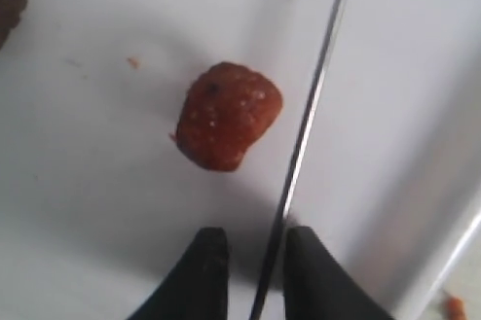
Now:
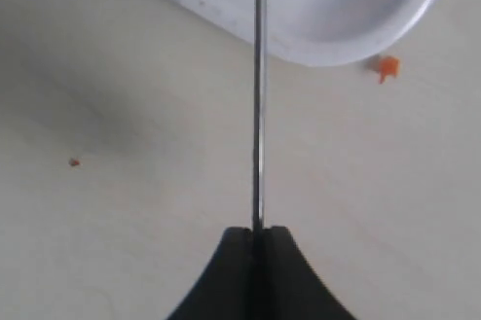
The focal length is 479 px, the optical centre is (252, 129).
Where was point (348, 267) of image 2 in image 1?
out of view
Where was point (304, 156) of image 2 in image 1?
out of view
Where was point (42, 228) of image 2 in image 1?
out of view
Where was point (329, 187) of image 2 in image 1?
out of view
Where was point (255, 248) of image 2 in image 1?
on the gripper
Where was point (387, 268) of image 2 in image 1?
out of view
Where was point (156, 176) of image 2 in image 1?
out of view
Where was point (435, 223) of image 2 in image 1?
out of view
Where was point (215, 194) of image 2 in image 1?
out of view
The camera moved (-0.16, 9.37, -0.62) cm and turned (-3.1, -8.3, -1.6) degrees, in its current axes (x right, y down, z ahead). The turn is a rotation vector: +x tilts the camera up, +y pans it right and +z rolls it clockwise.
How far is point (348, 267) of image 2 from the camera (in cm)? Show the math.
In image 1: out of view, so can't triangulate
Estimated depth ≈ 15.7 cm
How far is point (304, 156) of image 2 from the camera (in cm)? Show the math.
In image 1: out of view, so can't triangulate
Estimated depth ≈ 15.1 cm
